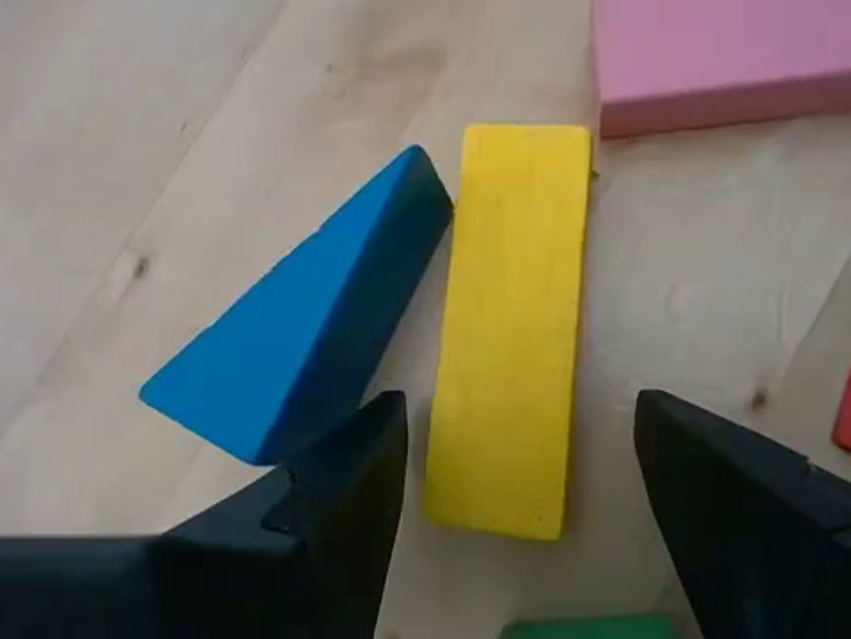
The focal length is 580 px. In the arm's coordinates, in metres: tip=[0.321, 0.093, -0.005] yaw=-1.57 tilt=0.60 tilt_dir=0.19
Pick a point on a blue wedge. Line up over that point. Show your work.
Blue wedge: pixel (304, 338)
Spot straight below the gripper: (516, 425)
Gap right in the image ~ -0.033 m
Gap up in the image ~ 0.013 m
Image right, in the arm's axes = (cos(yaw), sin(yaw)) = (cos(-1.57), sin(-1.57)) = (0.001, -1.000)
Image up, in the arm's axes = (-sin(yaw), cos(yaw)) = (1.000, 0.001)
Move = gap right * image right + gap up * image up = -0.033 * (0.001, -1.000) + 0.013 * (1.000, 0.001) = (0.013, 0.033) m
Goal = tip + move = (0.321, 0.093) + (0.013, 0.033) = (0.334, 0.126) m
Length of the move = sqrt(0.013**2 + 0.033**2) = 0.035 m
Lined up before the move (within 0.02 m)? 0.035 >= 0.02, so no
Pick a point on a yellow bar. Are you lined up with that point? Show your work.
Yellow bar: pixel (509, 329)
Spot straight below the gripper: (516, 425)
Gap right in the image ~ 0.000 m
Gap up in the image ~ 0.016 m
Image right, in the arm's axes = (cos(yaw), sin(yaw)) = (cos(-1.57), sin(-1.57)) = (0.001, -1.000)
Image up, in the arm's axes = (-sin(yaw), cos(yaw)) = (1.000, 0.001)
Move = gap right * image right + gap up * image up = 0.000 * (0.001, -1.000) + 0.016 * (1.000, 0.001) = (0.016, 0.000) m
Goal = tip + move = (0.321, 0.093) + (0.016, 0.000) = (0.337, 0.093) m
Length of the move = sqrt(0.016**2 + 0.000**2) = 0.016 m
Lined up (within 0.02 m)? 0.016 < 0.02, so yes
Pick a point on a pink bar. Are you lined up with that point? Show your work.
Pink bar: pixel (788, 57)
Spot straight below the gripper: (516, 425)
Gap right in the image ~ 0.052 m
Gap up in the image ~ 0.064 m
Image right, in the arm's axes = (cos(yaw), sin(yaw)) = (cos(-1.57), sin(-1.57)) = (0.001, -1.000)
Image up, in the arm's axes = (-sin(yaw), cos(yaw)) = (1.000, 0.001)
Move = gap right * image right + gap up * image up = 0.052 * (0.001, -1.000) + 0.064 * (1.000, 0.001) = (0.064, -0.052) m
Goal = tip + move = (0.321, 0.093) + (0.064, -0.052) = (0.385, 0.041) m
Length of the move = sqrt(0.064**2 + (-0.052)**2) = 0.082 m
Lined up (within 0.02 m)? 0.082 >= 0.02, so no
